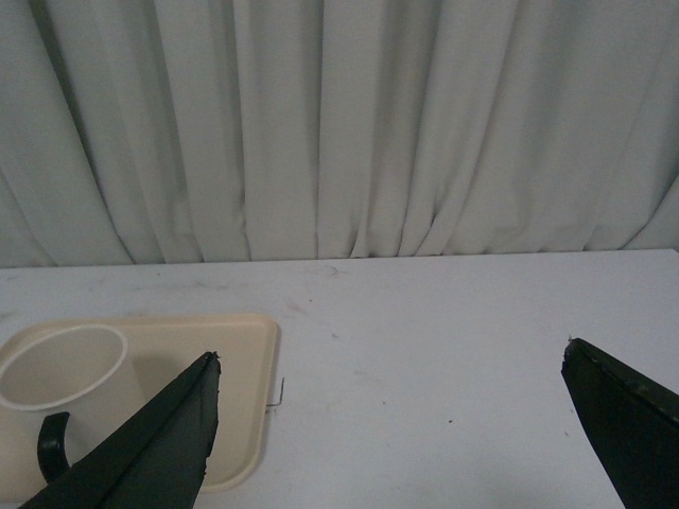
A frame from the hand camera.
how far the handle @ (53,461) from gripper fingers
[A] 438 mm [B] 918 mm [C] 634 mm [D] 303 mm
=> [D]
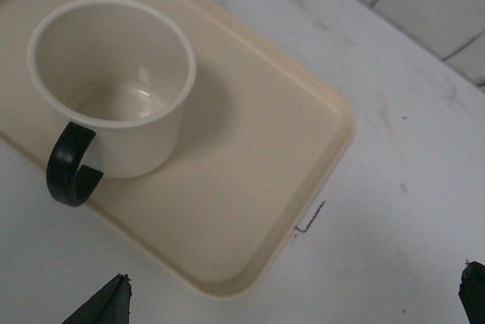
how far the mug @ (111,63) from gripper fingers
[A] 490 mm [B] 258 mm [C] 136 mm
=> [B]
